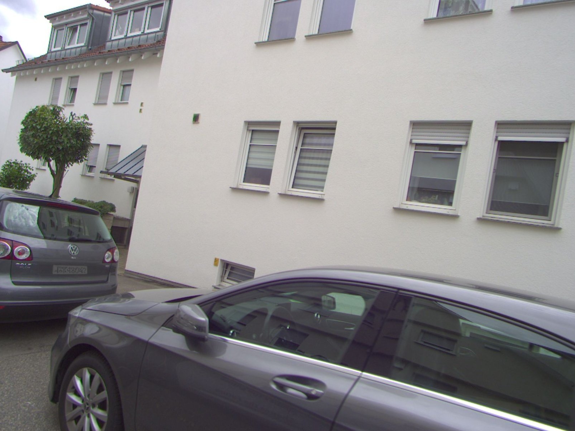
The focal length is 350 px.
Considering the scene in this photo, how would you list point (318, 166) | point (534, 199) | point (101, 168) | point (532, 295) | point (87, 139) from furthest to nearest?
point (101, 168)
point (87, 139)
point (318, 166)
point (534, 199)
point (532, 295)

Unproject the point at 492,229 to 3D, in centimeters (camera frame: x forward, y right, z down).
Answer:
(472, 267, 18)

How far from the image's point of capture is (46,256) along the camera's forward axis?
3.63m

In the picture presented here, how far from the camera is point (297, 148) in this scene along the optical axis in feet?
21.2

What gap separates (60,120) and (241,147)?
895 centimetres

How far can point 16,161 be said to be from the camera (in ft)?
45.2

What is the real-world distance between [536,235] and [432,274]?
51.1 inches

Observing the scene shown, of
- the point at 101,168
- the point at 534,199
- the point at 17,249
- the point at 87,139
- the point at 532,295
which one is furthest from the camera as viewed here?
the point at 101,168

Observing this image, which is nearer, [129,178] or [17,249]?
[17,249]

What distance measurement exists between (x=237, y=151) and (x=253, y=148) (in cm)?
33

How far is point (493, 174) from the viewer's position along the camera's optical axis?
16.1 feet

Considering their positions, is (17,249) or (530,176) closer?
(17,249)

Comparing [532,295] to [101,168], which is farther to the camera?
[101,168]

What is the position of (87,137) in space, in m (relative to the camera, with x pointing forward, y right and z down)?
(11.28, -6.43, -2.41)

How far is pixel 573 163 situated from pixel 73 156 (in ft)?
40.9

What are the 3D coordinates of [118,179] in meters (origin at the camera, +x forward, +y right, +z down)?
(11.34, -5.48, -1.13)

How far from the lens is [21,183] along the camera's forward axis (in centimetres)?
1401

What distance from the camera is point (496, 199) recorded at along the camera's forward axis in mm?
4924

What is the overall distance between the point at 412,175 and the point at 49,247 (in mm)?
4821

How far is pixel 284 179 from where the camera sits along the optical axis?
6.36 m

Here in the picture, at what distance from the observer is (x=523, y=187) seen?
190 inches

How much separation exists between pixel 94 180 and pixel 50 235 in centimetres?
1036

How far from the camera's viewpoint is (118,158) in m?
12.8
